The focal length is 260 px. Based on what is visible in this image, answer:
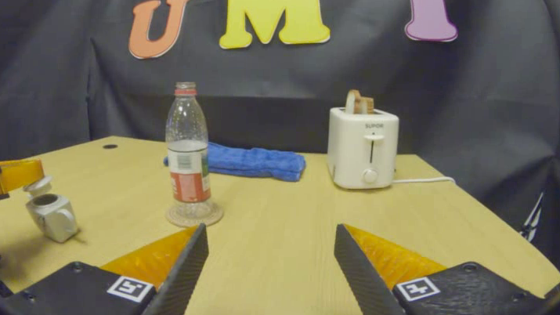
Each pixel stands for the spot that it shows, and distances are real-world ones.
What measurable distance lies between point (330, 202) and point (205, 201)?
21.6cm

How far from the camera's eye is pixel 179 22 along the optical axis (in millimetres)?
728

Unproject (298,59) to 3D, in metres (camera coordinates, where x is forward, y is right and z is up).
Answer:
(0.635, 0.051, 0.303)

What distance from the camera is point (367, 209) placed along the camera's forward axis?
0.403 meters

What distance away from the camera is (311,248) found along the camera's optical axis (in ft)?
1.016

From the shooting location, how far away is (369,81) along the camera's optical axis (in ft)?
1.961

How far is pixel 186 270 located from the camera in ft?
0.342

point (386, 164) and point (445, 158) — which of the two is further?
point (445, 158)

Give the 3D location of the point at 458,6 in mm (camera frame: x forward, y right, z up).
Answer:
(429, 502, 433)

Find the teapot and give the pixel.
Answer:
(52, 214)

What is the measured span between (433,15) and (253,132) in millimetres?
654

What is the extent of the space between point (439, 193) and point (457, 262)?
0.750 feet

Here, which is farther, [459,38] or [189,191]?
[459,38]

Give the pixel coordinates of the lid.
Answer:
(37, 185)

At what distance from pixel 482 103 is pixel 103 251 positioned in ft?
2.814

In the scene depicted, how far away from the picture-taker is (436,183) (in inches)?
18.63

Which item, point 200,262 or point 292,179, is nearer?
point 200,262

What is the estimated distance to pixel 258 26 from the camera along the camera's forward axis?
64.3cm

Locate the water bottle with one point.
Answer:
(187, 153)

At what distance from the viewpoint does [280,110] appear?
2.283ft
